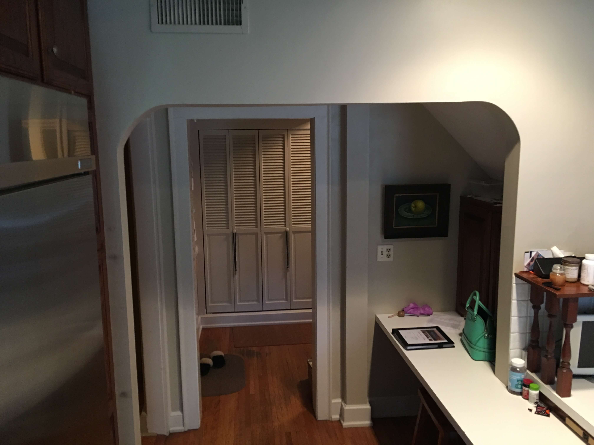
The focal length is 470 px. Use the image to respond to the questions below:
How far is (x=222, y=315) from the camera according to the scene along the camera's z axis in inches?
187

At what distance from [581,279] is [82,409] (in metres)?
1.79

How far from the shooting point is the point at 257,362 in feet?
13.3

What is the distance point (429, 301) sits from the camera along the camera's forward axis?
3.08 m

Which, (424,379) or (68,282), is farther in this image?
(424,379)

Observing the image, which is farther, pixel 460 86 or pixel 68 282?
pixel 460 86

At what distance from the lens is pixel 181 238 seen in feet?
9.39

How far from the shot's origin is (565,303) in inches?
70.5

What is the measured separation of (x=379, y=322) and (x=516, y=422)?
119 centimetres

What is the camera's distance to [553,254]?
6.21 ft

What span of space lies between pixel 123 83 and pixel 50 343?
0.89 m

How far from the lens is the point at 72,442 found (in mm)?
1298

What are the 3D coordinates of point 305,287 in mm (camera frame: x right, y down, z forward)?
(85, 666, 4828)

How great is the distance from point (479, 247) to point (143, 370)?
7.12ft

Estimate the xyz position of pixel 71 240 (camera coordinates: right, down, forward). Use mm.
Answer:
(-625, 51, 1316)

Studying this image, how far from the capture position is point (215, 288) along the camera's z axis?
186 inches

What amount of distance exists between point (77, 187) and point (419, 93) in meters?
1.20

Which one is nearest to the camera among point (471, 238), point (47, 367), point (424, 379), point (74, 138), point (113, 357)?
point (47, 367)

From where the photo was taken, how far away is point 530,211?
6.17 feet

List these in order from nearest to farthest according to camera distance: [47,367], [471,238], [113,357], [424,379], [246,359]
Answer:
[47,367], [113,357], [424,379], [471,238], [246,359]

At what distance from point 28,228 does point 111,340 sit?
777 mm

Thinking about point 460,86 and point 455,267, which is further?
point 455,267

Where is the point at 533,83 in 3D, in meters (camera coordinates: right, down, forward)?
(0.89, -0.53, 1.79)
